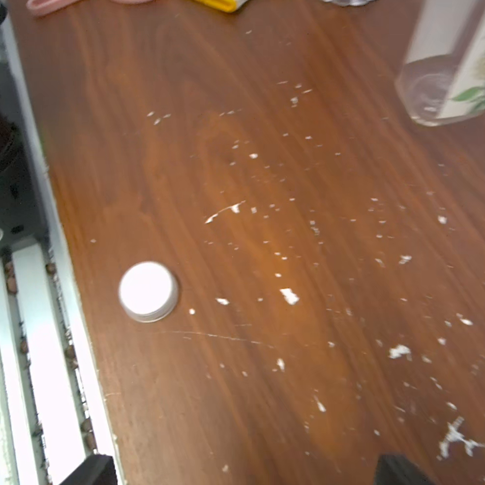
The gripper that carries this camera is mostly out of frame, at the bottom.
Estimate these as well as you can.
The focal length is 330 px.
What's the forward offset of the white cap @ (148, 292) from the fingertips along the tool axis? Reply in plain English.
I'd say 5.9 inches.
Where's the white cap @ (148, 292) relative to the claw, left or right? Reply in plain English.
Hmm, left.
